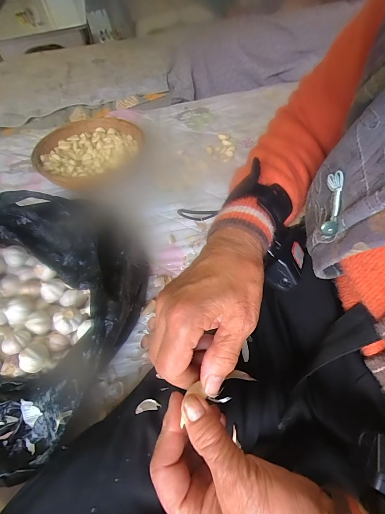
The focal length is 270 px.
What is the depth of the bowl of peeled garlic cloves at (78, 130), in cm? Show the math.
Edge pixels: (47, 179), (131, 122)
Real size ~ 24.4 cm
Size in the image = sqrt((131 - 47)**2 + (179 - 122)**2) = 102 px
Distance = focal length * real size / size in the image = 270 * 24.4 / 102 = 64.6 cm
